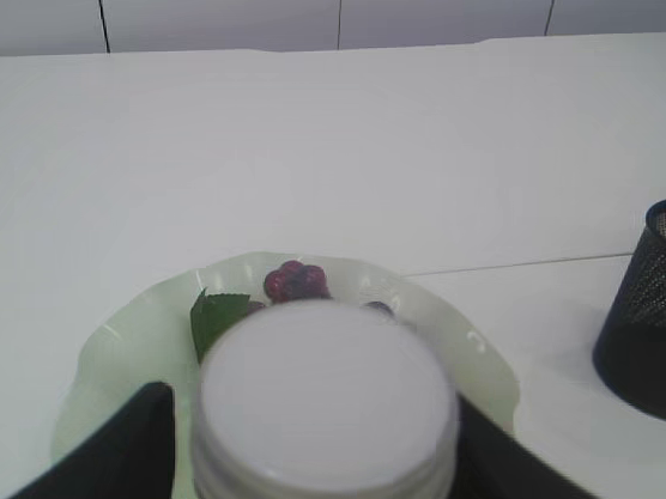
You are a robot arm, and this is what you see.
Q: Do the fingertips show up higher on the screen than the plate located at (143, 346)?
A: nope
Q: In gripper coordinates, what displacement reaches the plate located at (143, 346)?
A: left 8.2 centimetres; down 8.7 centimetres; forward 19.2 centimetres
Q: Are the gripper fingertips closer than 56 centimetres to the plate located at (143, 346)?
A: yep
